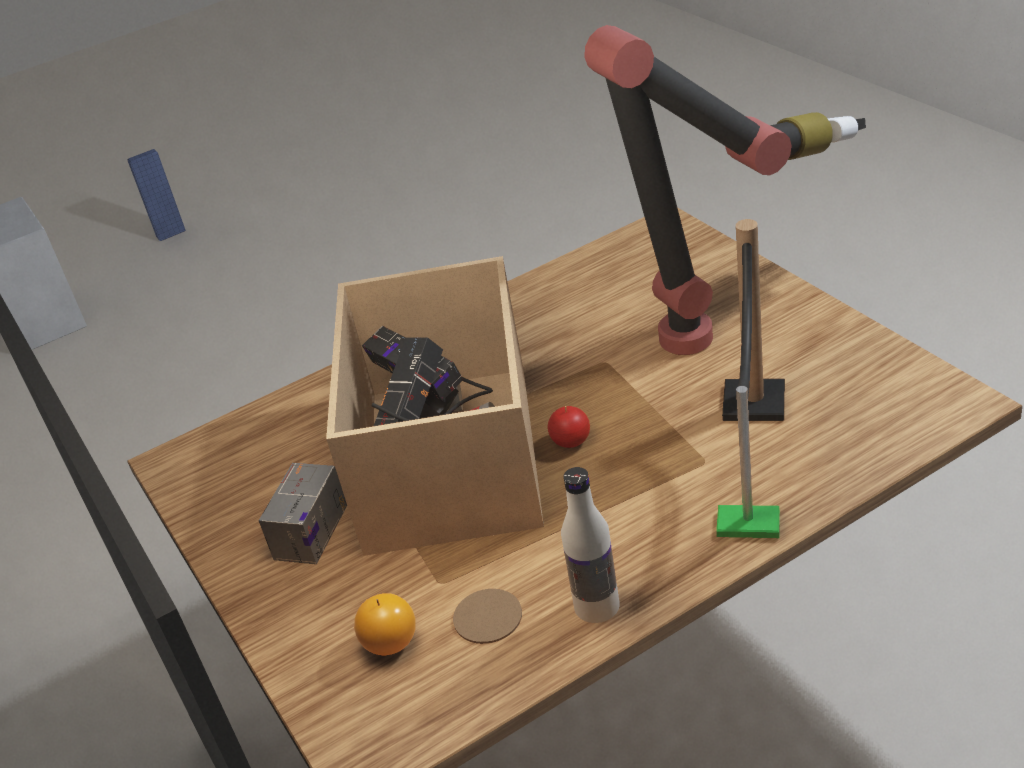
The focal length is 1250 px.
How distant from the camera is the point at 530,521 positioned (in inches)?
69.11

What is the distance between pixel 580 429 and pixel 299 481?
41.9 centimetres

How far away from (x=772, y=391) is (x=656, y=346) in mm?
236

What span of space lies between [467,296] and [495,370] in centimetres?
15.3

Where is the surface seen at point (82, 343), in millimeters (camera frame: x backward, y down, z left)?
(-3636, -118, 1252)

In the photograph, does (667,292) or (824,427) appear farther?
(667,292)

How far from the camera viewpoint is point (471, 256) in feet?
12.107

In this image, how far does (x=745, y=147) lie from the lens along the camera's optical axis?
1.828 metres

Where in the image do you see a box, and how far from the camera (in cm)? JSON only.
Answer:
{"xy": [303, 513], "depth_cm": 174.2}

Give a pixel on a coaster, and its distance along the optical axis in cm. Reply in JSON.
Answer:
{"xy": [487, 616], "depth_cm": 164.3}

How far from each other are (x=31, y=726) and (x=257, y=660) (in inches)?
44.28

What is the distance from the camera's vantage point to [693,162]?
393.4 centimetres

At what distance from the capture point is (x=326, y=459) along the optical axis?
1957mm

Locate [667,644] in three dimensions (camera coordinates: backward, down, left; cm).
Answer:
(-243.8, 50.9, -30.4)

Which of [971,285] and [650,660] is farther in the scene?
[971,285]

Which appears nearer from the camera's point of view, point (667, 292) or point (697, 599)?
point (697, 599)

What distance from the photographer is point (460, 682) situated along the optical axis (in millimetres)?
1569

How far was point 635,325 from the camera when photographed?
2.115 meters

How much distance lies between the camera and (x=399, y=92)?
4.698 meters
